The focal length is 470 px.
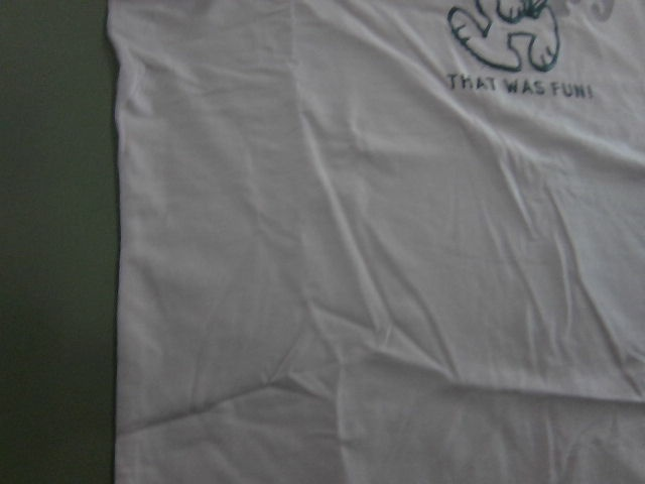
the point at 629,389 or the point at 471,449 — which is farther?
the point at 629,389

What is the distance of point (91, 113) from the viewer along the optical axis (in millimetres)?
242

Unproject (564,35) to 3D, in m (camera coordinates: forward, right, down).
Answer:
(0.327, 0.169, -0.146)

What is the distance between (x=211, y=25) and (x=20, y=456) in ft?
0.772

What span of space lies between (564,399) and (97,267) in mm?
259

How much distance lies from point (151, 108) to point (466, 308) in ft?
0.663

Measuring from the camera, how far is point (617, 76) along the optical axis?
330 millimetres

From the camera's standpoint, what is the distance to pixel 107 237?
0.230 metres

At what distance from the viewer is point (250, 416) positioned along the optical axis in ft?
0.740

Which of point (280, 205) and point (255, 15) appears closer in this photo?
point (280, 205)

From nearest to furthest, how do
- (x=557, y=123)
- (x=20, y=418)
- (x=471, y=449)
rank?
(x=20, y=418) → (x=471, y=449) → (x=557, y=123)

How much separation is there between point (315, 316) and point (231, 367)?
1.93 inches

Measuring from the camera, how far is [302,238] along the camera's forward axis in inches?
9.84

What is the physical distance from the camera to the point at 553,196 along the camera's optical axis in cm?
29.3

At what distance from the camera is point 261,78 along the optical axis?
0.871ft

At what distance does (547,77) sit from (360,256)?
0.612ft

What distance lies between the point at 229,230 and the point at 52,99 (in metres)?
0.112

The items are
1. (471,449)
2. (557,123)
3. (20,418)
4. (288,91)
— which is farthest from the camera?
(557,123)

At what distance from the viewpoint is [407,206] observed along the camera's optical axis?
0.268 m

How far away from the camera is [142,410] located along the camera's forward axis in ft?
0.707

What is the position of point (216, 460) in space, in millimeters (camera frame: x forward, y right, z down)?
(218, -50, 100)

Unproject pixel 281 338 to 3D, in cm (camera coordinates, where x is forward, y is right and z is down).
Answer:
(23.7, -2.1, 4.7)

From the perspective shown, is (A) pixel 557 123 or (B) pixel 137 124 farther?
(A) pixel 557 123
